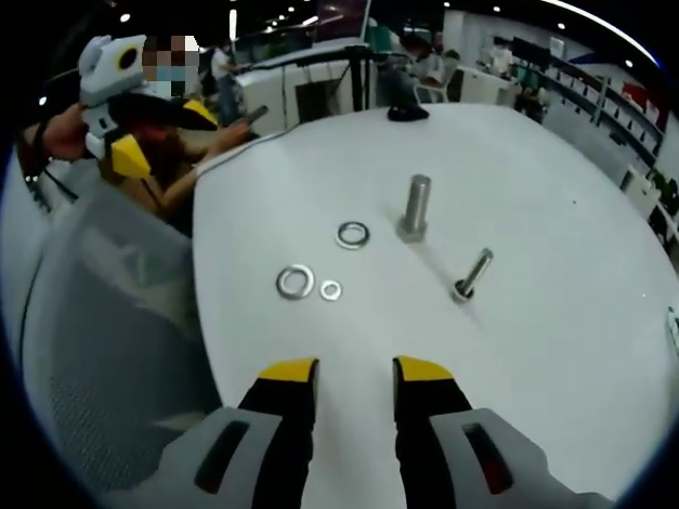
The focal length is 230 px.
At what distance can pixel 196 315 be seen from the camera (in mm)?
216

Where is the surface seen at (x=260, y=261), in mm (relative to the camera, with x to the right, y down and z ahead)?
(-81, 7, 226)

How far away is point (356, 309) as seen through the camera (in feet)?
0.610

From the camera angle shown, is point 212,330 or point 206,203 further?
point 206,203

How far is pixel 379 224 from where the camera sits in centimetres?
24.2

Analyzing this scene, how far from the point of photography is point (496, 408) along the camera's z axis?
116mm

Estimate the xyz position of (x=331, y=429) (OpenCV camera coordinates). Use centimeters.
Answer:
(-0.6, 12.3, 12.8)

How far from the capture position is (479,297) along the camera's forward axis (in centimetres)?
17.8

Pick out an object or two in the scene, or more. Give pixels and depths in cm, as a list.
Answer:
- small bolt [472,275]: 15.3 cm

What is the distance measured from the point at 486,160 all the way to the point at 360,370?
0.396 m

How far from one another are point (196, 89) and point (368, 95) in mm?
3667

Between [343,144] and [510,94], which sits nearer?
[343,144]

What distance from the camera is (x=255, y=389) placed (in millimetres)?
72

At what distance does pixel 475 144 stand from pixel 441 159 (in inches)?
5.41

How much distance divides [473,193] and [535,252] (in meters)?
0.117

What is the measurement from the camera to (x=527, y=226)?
225 mm

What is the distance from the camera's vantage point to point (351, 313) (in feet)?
0.603

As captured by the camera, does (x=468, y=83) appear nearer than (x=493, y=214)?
No
